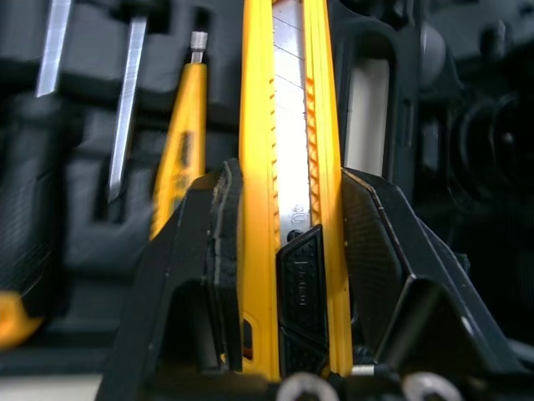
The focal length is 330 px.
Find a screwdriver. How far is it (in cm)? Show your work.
Position in the image: (182, 163)
Edges: (168, 132), (205, 141)
Size in pixels = √((205 - 168)² + (141 - 132)²) = 38 px
Physical size ≈ 1.3 cm
Depth = focal length × physical size / size in pixels = 330 × 1.3 / 38 = 11.3 cm
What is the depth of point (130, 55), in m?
0.12
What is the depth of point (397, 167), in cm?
15.0
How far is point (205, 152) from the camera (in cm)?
11.6
